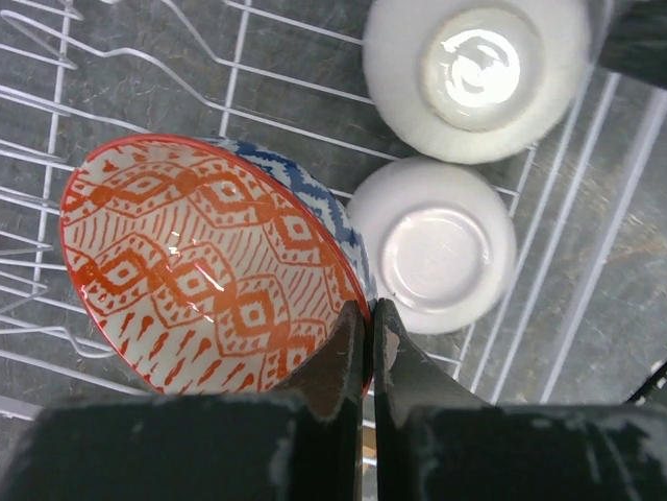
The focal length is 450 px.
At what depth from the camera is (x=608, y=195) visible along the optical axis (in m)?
0.287

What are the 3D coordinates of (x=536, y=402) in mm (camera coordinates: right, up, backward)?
(154, -115, -327)

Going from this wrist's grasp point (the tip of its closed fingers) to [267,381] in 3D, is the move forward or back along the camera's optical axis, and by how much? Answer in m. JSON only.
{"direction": "forward", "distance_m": 0.042}

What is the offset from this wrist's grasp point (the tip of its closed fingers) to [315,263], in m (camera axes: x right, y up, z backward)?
(-0.019, 0.014, -0.031)

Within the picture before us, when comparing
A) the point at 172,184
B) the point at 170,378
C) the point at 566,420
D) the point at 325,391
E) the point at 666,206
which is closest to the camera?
the point at 566,420

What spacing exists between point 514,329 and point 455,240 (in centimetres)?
12.3

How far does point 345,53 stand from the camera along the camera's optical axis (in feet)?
0.963

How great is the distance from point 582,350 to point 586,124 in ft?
0.524

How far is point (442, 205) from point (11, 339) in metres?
0.356

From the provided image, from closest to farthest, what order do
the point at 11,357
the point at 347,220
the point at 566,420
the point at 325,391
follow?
the point at 566,420 < the point at 325,391 < the point at 347,220 < the point at 11,357

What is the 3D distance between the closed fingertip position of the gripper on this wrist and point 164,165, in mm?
81

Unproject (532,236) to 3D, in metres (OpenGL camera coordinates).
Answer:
(0.138, 0.010, -0.301)

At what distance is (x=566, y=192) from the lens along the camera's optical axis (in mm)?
291

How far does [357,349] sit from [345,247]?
0.119 ft

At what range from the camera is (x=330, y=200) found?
0.139 m

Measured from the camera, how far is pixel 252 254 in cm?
19.3

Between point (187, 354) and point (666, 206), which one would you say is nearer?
point (187, 354)

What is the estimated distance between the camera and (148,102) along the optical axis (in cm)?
32.0

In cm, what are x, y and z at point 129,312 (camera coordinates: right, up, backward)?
(-8.1, -2.5, -18.7)

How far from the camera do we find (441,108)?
20.3 cm

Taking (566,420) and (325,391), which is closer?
(566,420)

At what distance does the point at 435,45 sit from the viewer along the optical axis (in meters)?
0.191

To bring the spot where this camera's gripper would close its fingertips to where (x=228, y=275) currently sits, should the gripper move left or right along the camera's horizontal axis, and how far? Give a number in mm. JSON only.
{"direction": "left", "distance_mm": 57}

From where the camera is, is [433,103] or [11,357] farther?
[11,357]

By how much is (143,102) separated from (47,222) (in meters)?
0.118

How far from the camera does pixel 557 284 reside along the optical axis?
1.002 feet

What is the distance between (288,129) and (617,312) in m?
0.265
